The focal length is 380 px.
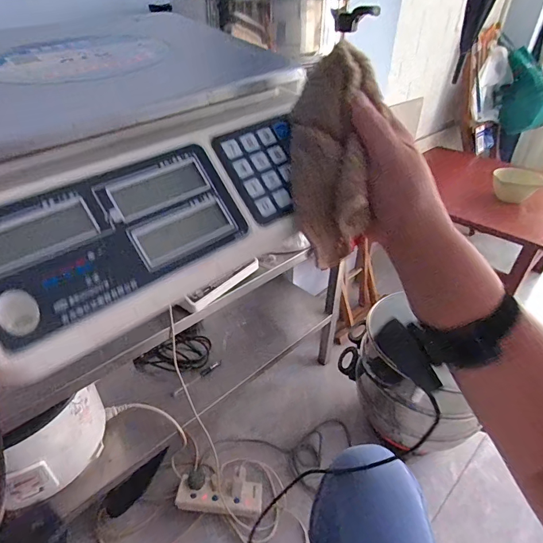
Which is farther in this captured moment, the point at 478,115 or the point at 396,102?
the point at 478,115

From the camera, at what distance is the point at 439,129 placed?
1.81m

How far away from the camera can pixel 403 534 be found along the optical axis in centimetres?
50.9

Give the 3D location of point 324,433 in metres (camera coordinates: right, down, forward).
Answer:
(0.149, 0.456, 1.064)

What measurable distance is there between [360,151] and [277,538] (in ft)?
2.93

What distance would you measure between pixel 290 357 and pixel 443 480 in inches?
21.18

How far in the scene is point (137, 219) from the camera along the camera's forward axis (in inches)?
9.75

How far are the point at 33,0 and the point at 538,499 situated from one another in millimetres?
980

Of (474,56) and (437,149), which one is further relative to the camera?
(437,149)

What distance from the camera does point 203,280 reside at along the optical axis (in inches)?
10.33

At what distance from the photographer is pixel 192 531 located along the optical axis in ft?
2.92

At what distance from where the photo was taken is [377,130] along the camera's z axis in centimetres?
28.4

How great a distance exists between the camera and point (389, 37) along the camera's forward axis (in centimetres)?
111.4

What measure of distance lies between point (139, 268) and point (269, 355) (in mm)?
861

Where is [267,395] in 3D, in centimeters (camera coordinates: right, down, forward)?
(-1.2, 38.2, 116.2)

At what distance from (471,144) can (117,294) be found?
2064 millimetres

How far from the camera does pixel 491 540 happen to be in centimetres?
87.9

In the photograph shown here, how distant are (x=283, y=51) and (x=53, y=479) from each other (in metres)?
0.85

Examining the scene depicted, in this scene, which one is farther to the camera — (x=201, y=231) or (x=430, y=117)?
(x=430, y=117)

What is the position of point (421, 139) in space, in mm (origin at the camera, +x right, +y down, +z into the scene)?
(721, -634, 1829)

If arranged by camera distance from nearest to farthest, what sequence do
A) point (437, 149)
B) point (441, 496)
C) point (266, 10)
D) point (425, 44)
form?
point (266, 10) < point (441, 496) < point (425, 44) < point (437, 149)

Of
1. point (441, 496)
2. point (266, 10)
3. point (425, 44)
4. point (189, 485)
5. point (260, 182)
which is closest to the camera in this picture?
point (260, 182)

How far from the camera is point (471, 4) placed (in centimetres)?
109.1
